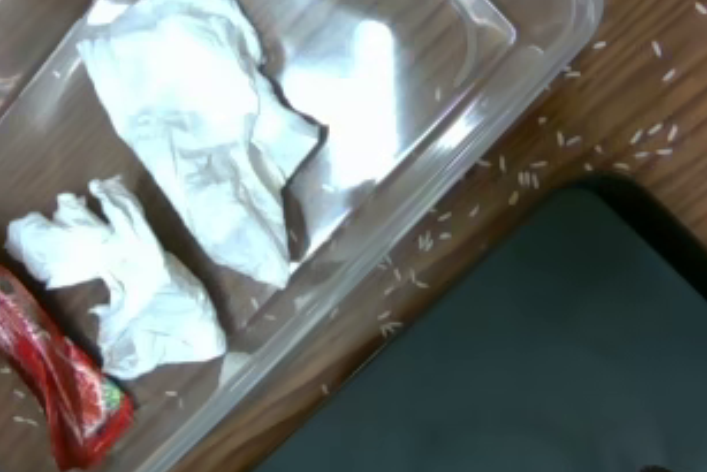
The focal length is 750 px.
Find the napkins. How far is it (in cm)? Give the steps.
Location: (199, 120)
Edge pixels: (133, 2), (287, 229)
Size in the image = √((287 - 133)² + (229 - 2)²) = 274 px
Physical size ≈ 12.3 cm
Depth = focal length × physical size / size in the image = 750 × 12.3 / 274 = 33.7 cm
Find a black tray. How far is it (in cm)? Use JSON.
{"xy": [542, 443], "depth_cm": 33.7}
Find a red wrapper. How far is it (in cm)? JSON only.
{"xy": [28, 339], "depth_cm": 36.6}
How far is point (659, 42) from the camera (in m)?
0.308
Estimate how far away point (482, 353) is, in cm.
33.7
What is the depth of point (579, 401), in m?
0.331
